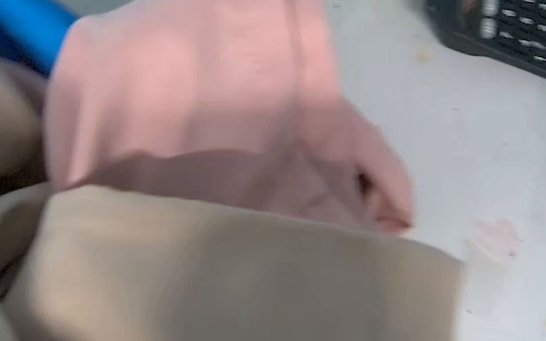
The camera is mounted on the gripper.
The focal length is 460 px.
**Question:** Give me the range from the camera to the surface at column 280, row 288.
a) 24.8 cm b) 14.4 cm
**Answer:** b

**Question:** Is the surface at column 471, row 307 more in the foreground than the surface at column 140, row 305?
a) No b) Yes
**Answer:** a

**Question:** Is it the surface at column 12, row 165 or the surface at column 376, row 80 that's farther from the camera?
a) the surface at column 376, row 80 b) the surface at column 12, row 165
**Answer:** a

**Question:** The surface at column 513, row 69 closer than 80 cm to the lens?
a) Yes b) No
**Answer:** a

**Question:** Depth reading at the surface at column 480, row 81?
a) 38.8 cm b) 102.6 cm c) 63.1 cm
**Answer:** a

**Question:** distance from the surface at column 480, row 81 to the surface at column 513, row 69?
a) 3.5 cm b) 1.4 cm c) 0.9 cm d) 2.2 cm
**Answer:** a

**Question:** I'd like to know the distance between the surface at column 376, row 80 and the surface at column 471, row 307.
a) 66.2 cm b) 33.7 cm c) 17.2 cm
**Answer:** c

